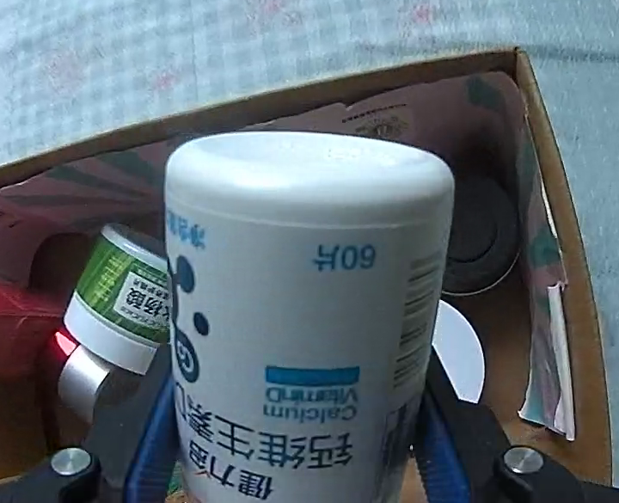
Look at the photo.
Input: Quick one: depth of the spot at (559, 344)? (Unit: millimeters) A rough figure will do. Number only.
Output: 159
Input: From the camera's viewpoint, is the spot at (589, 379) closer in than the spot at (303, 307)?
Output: No.
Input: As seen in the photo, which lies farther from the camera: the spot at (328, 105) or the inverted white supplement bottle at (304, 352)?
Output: spot at (328, 105)
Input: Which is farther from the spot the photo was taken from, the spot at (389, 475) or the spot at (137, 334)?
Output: spot at (137, 334)
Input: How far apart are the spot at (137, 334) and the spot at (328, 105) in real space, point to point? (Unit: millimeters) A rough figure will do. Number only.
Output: 131
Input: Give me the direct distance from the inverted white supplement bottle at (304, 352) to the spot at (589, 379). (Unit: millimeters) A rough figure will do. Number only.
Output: 118
